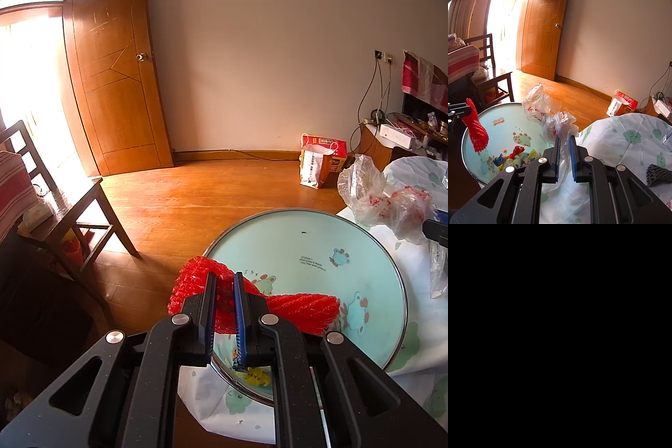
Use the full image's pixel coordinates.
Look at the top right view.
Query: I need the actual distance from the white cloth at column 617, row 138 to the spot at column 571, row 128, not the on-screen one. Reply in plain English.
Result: roughly 14.7 centimeters
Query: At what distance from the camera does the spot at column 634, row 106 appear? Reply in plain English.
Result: Close to 116.6 centimeters.
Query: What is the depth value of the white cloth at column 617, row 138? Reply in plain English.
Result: The white cloth at column 617, row 138 sits about 20.8 centimeters away.
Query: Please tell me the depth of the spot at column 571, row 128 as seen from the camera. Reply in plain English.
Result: Around 12.1 centimeters.
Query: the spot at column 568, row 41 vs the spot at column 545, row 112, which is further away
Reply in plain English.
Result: That's the spot at column 568, row 41.
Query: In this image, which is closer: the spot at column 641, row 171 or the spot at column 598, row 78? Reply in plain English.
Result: The spot at column 641, row 171 is in front.
